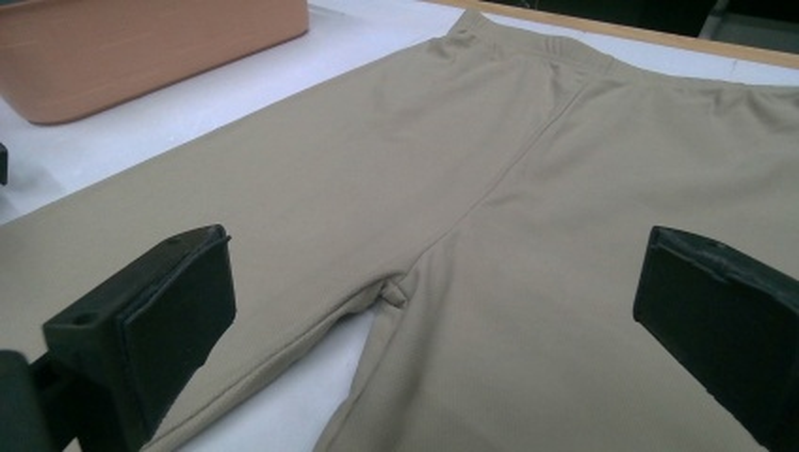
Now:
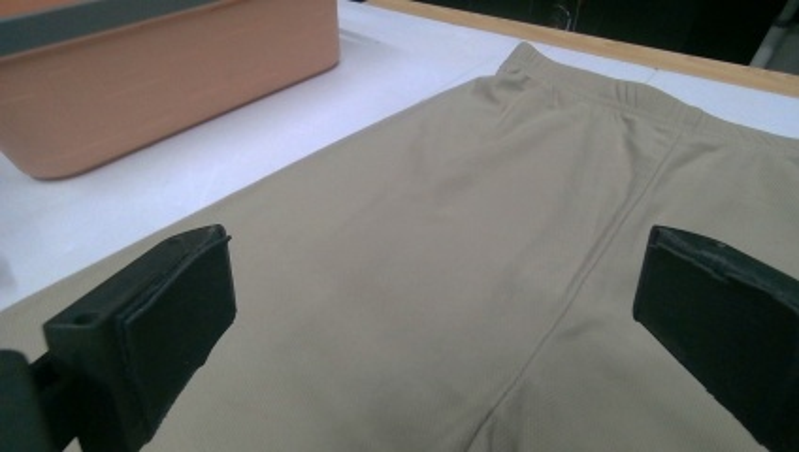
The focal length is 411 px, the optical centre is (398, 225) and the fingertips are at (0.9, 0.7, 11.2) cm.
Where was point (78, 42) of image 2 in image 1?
out of view
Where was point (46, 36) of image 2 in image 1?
out of view
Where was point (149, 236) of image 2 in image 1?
[145, 161]
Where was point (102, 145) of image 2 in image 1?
[95, 94]
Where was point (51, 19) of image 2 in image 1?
out of view
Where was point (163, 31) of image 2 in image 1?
out of view
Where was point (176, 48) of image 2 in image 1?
[163, 6]
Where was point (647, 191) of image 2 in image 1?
[563, 113]
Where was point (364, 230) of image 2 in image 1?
[334, 150]
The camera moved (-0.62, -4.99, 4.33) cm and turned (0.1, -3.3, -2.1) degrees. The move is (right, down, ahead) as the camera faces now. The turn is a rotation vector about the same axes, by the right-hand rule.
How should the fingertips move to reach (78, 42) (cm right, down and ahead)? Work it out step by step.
Match in image 1: out of view, so can't triangulate
Depth ≈ 22.0 cm
Right of the camera ≈ -17.3 cm
Down from the camera ≈ -9.9 cm
Offset = (right, down, depth) − fingertips = (-17.3, -9.9, 22.0) − (0.9, 0.7, 11.2) = (-18.2, -10.6, 10.8) cm
If I closed now, would that point be between the fingertips? no
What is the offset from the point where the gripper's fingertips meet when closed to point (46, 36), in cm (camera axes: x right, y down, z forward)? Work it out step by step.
Match in image 1: out of view, so can't triangulate
Depth ≈ 20.8 cm
Right of the camera ≈ -18.0 cm
Down from the camera ≈ -9.7 cm
Offset = (right, down, depth) − fingertips = (-18.0, -9.7, 20.8) − (0.9, 0.7, 11.2) = (-18.9, -10.4, 9.6) cm
If I closed now, would that point be between the fingertips? no
